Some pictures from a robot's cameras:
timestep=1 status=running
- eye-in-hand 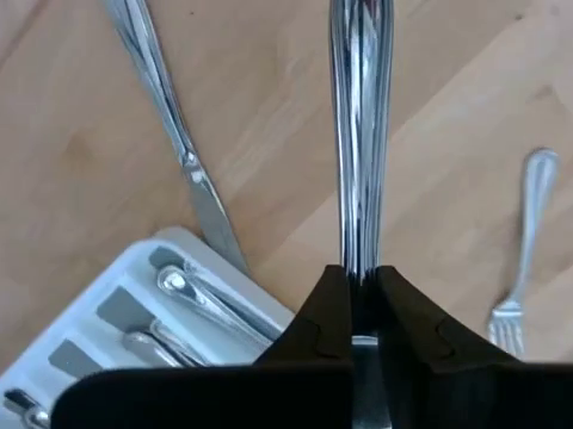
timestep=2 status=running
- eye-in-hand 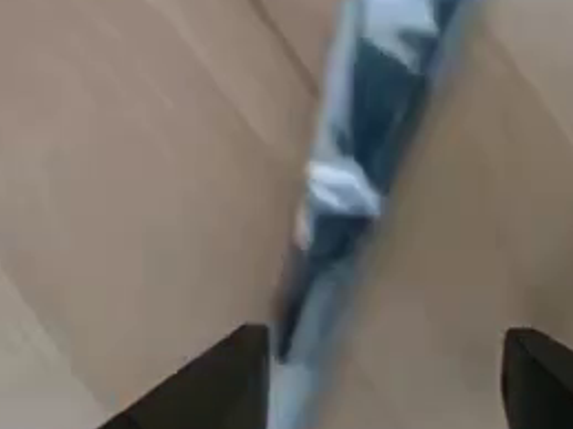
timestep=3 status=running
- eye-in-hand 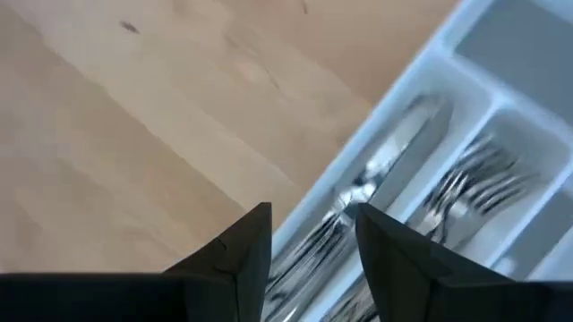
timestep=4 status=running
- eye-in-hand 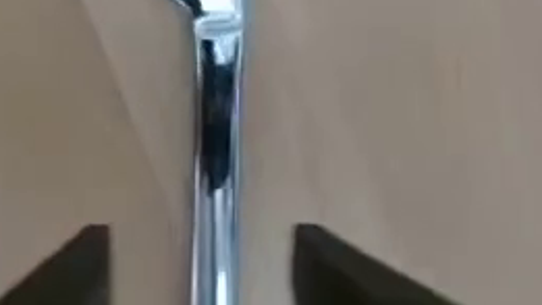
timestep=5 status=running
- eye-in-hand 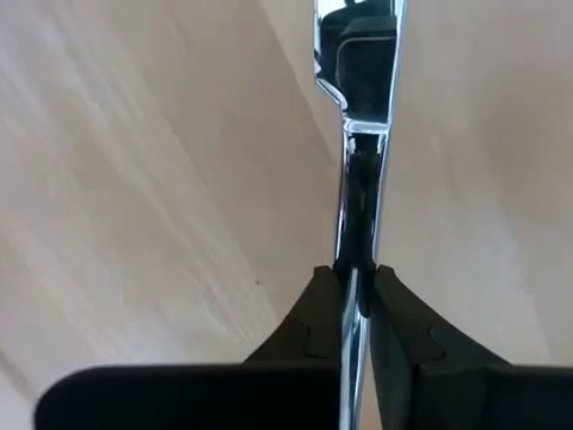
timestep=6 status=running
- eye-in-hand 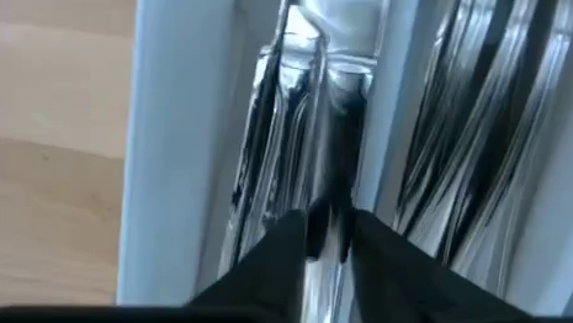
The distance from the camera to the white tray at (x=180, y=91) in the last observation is 11.2 centimetres.
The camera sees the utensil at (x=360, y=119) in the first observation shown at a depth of 11.0 centimetres.
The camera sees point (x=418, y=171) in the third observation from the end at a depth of 17.6 centimetres.
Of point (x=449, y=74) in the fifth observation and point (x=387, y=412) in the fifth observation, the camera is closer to point (x=387, y=412) in the fifth observation.
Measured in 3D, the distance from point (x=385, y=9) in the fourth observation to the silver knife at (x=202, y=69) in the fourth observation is 4.5 centimetres.
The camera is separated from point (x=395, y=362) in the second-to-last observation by 6.7 centimetres.
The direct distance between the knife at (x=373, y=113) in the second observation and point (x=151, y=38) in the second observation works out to 3.8 centimetres.
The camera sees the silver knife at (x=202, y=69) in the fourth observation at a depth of 15.6 centimetres.
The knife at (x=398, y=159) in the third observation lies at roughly 21.8 centimetres from the camera.
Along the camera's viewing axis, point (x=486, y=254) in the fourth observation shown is 18.6 centimetres out.
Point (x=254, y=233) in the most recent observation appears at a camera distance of 12.7 centimetres.
